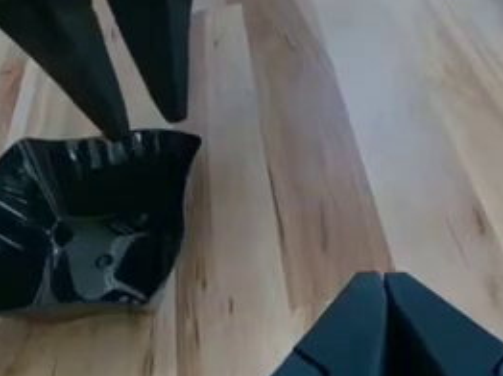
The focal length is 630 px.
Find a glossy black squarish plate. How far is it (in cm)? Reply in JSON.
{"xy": [70, 246], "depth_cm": 27.0}
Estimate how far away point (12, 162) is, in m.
0.26
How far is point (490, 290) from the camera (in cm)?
24.0
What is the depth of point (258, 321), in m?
0.24
